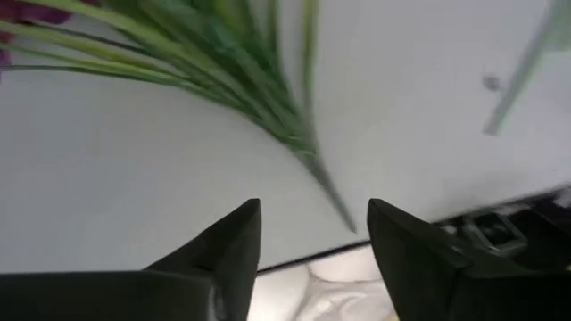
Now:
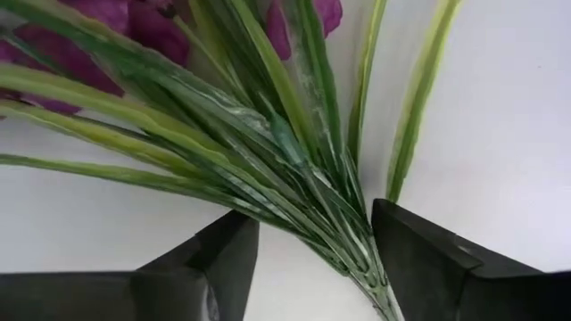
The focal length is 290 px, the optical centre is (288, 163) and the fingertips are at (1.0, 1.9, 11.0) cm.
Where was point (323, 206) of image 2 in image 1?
[256, 85]
